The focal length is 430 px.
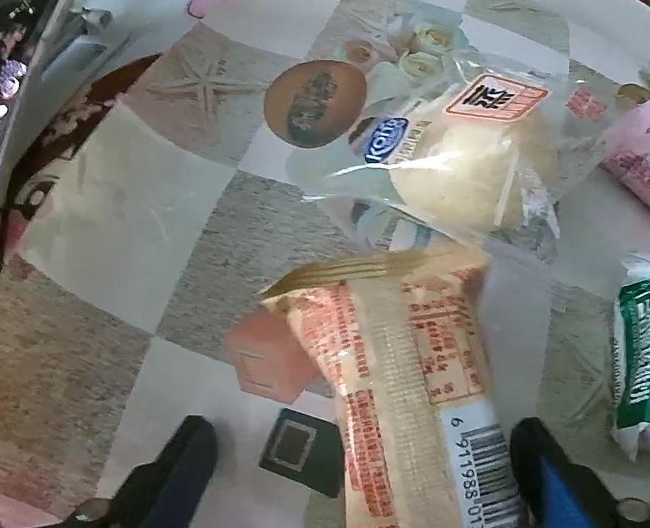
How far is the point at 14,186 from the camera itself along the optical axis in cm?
15.1

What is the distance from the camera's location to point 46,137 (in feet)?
0.534

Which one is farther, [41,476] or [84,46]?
[84,46]

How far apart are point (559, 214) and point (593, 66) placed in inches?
4.31

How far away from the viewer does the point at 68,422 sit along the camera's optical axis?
0.357 ft

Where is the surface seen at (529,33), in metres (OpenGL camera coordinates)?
(0.107, 0.129, -0.193)

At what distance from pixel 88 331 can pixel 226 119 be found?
0.095 metres

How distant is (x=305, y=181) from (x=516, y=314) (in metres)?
0.088

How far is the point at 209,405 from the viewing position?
0.398 feet

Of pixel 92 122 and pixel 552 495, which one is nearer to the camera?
pixel 552 495

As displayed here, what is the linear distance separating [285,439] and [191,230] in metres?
0.075

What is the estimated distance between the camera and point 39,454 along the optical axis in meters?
0.100

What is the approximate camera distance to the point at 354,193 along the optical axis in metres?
0.154

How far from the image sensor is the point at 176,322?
0.131 m

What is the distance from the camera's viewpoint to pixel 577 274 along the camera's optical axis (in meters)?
0.146

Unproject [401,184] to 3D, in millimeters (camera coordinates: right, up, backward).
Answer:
(22, 24, -127)

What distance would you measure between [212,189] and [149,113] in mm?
41

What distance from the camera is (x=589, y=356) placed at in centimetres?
13.2

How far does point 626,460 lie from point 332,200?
14.4 centimetres

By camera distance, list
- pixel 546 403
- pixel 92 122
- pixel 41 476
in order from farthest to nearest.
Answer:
pixel 92 122
pixel 546 403
pixel 41 476

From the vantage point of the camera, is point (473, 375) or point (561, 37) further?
point (561, 37)

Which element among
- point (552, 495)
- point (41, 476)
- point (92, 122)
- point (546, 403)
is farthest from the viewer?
point (92, 122)

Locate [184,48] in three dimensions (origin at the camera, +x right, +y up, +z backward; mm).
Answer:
(-62, 95, -166)
